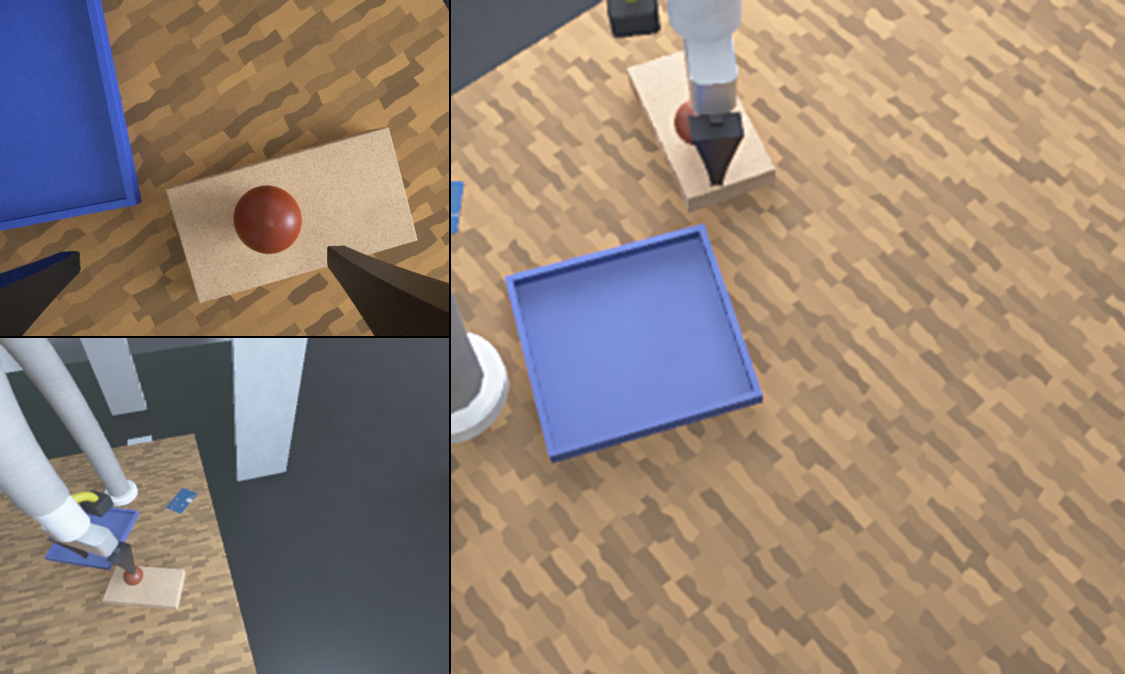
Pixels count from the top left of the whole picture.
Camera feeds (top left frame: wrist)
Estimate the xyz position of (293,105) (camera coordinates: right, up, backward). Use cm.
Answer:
(5.0, 4.6, -20.1)

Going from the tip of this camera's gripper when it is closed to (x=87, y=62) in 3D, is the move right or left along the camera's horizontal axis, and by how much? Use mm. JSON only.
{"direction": "left", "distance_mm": 87}

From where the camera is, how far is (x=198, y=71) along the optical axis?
7.82 inches

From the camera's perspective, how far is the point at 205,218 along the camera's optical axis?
0.595 feet

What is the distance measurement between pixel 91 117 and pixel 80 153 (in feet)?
0.088

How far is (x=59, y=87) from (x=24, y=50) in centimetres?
3.5

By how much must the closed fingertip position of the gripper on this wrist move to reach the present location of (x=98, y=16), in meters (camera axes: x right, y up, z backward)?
(-0.075, 0.140, -0.061)

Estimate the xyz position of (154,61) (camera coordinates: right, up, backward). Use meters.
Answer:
(-0.050, 0.077, -0.198)

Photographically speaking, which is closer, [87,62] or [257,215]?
[257,215]

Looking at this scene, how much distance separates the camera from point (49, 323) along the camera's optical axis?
204mm

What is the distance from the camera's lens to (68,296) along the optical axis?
20.3 cm

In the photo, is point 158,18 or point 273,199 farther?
point 158,18

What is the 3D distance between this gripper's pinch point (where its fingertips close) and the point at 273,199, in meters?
0.049

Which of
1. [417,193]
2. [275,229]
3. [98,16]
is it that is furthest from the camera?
[417,193]

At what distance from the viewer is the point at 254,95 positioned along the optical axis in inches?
7.88

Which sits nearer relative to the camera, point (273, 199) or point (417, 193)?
point (273, 199)

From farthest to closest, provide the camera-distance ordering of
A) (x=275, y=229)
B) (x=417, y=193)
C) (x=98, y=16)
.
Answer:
(x=417, y=193) → (x=98, y=16) → (x=275, y=229)

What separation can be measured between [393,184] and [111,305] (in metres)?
0.218

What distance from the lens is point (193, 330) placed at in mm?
206

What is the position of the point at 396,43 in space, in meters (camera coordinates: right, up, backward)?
(0.126, 0.092, -0.201)

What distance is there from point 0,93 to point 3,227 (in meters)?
0.093

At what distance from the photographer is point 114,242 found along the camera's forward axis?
0.202 m

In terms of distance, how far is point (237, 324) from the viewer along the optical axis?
207 millimetres

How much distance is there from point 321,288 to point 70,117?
0.224 metres

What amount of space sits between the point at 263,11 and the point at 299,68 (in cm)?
4.8

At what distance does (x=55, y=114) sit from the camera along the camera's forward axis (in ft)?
0.639
